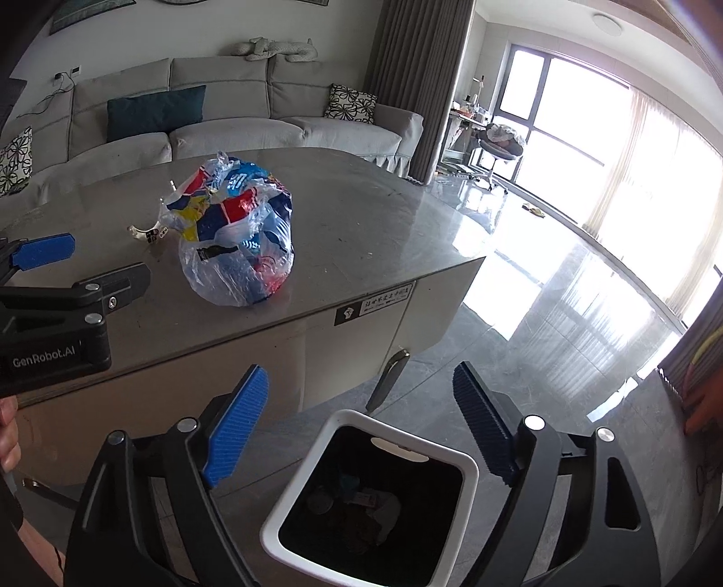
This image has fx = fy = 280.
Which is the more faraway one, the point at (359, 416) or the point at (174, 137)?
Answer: the point at (174, 137)
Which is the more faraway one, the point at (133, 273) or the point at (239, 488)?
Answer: the point at (239, 488)
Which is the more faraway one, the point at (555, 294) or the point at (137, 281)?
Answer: the point at (555, 294)
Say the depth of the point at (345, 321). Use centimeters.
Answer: 31.9 centimeters
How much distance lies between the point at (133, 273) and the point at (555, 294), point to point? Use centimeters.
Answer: 167.0 centimeters
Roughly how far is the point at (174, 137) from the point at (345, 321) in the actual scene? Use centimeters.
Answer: 138.8 centimeters
